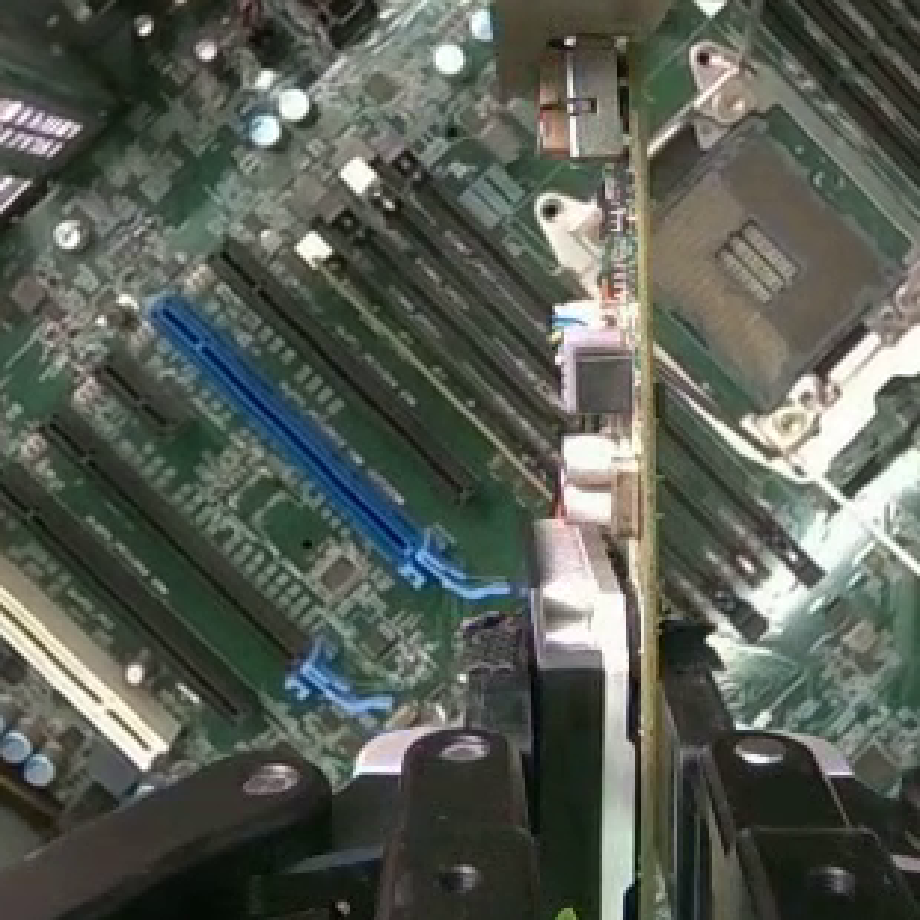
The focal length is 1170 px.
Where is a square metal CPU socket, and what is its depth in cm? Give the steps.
Location: (764, 265)
Edges: (683, 184), (835, 346)
Size in pixels = √((835 - 683)² + (346 - 184)²) = 222 px
True size ≈ 5.8 cm
Distance from the camera = focal length × true size / size in pixels = 1170 × 5.8 / 222 = 30.6 cm
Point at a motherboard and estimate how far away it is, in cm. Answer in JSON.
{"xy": [230, 419], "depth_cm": 30.2}
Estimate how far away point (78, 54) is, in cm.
28.4
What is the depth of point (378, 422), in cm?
29.5
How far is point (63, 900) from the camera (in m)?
0.085
